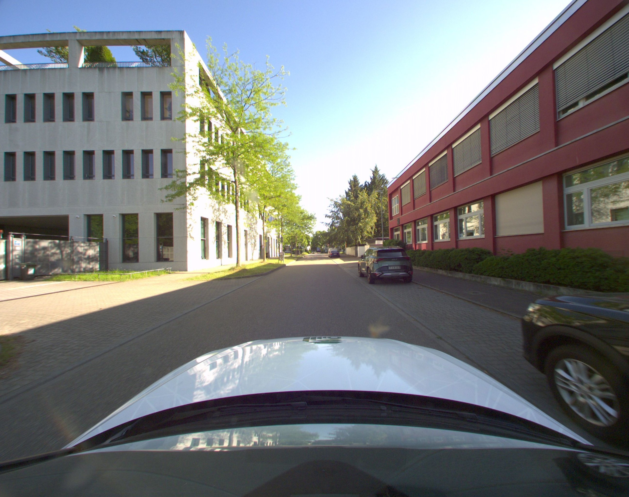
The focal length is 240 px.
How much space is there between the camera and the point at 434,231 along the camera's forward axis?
1694cm

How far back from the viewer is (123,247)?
18487 mm

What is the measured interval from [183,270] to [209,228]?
5082mm

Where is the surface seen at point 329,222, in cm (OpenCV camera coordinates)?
(194, -447, 4287)

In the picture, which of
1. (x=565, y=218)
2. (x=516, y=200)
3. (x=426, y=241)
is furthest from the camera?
(x=426, y=241)

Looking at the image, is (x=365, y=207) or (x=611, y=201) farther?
(x=365, y=207)

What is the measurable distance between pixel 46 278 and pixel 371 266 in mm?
17663

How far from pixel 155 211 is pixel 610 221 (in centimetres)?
2402

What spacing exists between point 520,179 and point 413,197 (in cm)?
1097

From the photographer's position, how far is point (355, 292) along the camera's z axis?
843 cm

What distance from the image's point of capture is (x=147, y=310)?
6334mm

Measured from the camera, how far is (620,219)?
6491mm

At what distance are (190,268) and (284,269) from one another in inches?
289

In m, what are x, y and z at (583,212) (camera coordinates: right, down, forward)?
(8.29, -1.08, 7.38)

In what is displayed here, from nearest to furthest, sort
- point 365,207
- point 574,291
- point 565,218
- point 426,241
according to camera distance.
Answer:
point 574,291, point 565,218, point 426,241, point 365,207

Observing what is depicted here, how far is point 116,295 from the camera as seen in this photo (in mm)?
8420

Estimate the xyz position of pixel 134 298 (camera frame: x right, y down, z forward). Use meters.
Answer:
(-6.09, 1.68, 7.78)

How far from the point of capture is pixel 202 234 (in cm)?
2144

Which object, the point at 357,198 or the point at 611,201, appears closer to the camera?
the point at 611,201

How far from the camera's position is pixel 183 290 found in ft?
31.7

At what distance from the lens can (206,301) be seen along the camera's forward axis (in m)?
7.57

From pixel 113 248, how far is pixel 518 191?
25.7 metres
